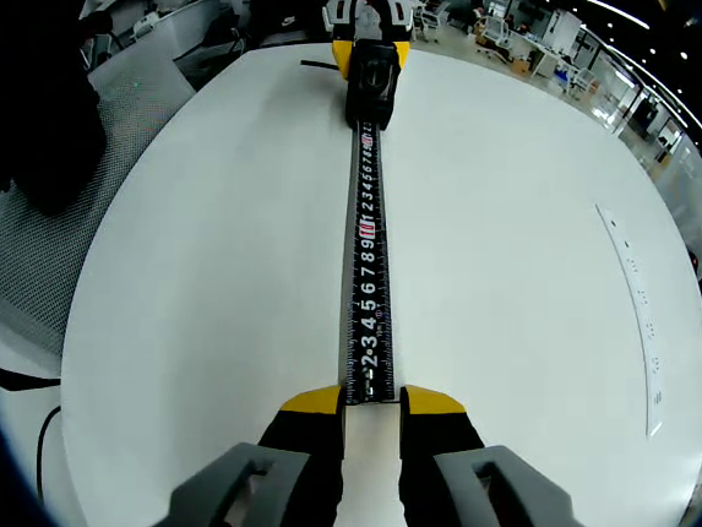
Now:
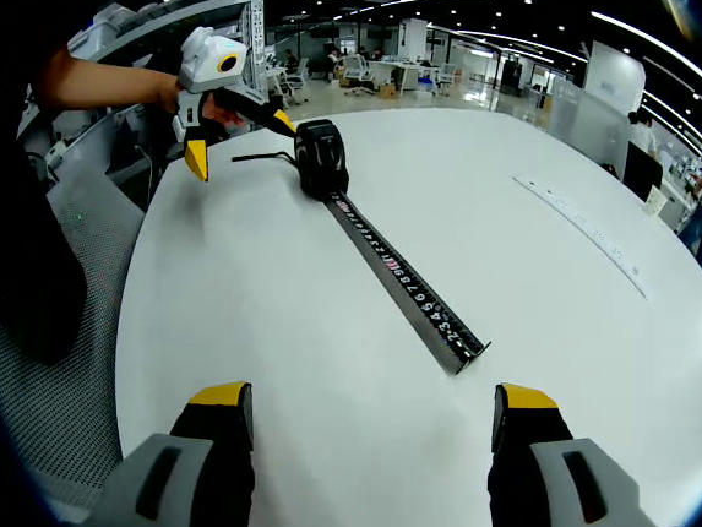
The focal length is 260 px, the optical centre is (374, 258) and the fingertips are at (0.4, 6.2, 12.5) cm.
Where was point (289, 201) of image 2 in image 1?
[325, 118]
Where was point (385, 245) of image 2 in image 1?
[378, 204]
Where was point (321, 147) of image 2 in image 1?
[365, 68]
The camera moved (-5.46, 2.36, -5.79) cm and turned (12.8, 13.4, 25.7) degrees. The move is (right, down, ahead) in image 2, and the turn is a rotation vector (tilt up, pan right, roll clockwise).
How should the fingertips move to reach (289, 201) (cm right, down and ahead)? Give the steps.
Match in image 1: (325, 118)
Lens distortion: too large to triangulate
Estimated depth ≈ 29.1 cm
Right of the camera ≈ -10.0 cm
Down from the camera ≈ -6.8 cm
Offset = (right, down, depth) - fingertips = (-10.0, -6.8, 29.1) - (0.4, 6.2, 12.5) = (-10.4, -13.0, 16.6) cm
Would the fingertips close on that exact spot? no
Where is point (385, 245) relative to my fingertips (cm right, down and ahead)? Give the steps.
Match in image 1: (378, 204)
Lens distortion: small
With the camera's turn undone = (378, 204) rotated by (-12.8, -13.4, -25.7) degrees = (307, 278)
Shift in x = 307 - 385 = -78 px
Pixels from centre = 307 - 374 = -67 px
Depth = (focal length × move right - pixels from centre × move ahead) / shift = (260 × (-5.46) - (-67) × (-5.79)) / (-78) = (-1419.6 - 387.93) / (-78) = -1807.53 / (-78) = 23.2 cm
Right of the camera = (x - centre x) × depth / focal length = (385 - 374) × 23.2 / 260 = 1.0 cm
Down from the camera = (y - centre y) × depth / focal length = (245 - 258) × 23.2 / 260 = -1.2 cm
Offset = (right, down, depth) - fingertips = (1.0, -1.2, 23.2) - (0.4, 6.2, 12.5) = (0.6, -7.4, 10.7) cm
Would the fingertips close on that exact spot? no
